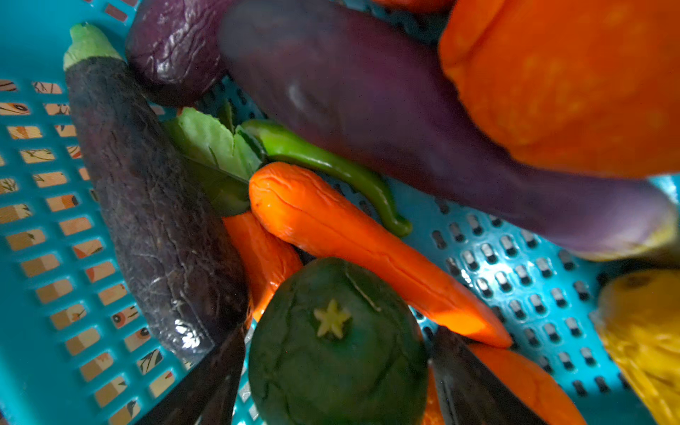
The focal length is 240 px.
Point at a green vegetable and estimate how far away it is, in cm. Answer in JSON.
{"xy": [338, 363], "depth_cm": 6.9}
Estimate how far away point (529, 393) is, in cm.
9.4
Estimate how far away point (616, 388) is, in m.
0.112
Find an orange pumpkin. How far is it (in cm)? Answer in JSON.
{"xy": [565, 73], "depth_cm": 4.0}
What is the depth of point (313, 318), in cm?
7.7
